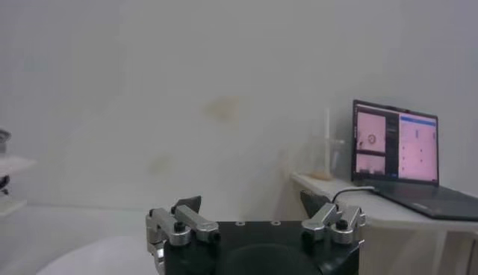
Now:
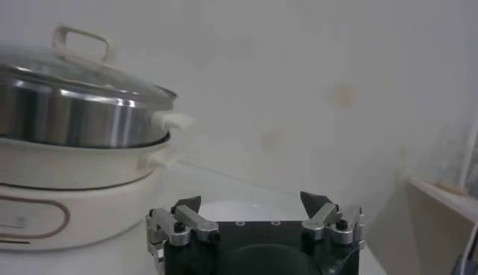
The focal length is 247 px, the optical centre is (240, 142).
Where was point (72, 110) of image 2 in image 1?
out of view
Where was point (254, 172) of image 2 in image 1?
[147, 200]
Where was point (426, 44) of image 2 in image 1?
[280, 58]
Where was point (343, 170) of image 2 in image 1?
[234, 179]
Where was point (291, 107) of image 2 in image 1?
[173, 128]
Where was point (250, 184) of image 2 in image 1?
[143, 214]
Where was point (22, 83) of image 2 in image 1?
out of view
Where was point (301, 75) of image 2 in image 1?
[176, 96]
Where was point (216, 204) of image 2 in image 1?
[89, 247]
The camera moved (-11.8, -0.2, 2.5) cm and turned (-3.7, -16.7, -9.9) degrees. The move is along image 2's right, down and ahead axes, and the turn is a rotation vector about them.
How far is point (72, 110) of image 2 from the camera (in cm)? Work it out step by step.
Same point in image 1: out of view, so can't triangulate
Depth ≈ 27.0 cm
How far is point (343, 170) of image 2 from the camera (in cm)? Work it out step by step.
Same point in image 1: (234, 179)
Lens distortion: small
Corrected for the turn = (234, 179) rotated by (3.7, 16.7, 9.9) degrees = (302, 168)
Disparity in x = 302 - 343 = -41 px
Pixels from centre = 302 - 240 = 62 px
Depth = (focal length * move right - pixels from centre * move ahead) / disparity = (247 * (-11.8) - 62 * 2.5) / (-41) = (-2914.6 - 155) / (-41) = -3069.6 / (-41) = 74.9 cm
